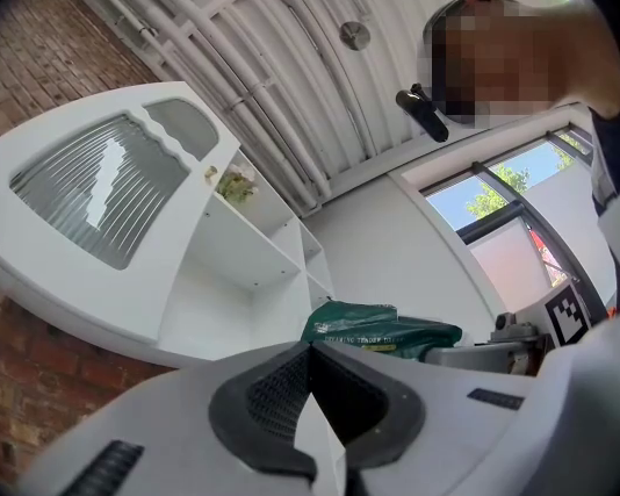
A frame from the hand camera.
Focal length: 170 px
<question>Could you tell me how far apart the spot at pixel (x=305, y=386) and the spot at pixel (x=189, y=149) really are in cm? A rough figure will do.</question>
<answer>~70 cm</answer>
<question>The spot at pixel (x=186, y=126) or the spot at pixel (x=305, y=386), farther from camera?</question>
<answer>The spot at pixel (x=186, y=126)</answer>
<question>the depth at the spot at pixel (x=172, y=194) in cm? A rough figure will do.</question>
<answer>~25 cm</answer>
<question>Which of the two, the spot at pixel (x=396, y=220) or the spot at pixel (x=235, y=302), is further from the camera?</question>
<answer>The spot at pixel (x=396, y=220)</answer>
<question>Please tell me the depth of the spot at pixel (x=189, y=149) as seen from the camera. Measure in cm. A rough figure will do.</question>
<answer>~48 cm</answer>
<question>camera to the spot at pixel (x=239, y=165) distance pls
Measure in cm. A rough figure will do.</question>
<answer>~63 cm</answer>
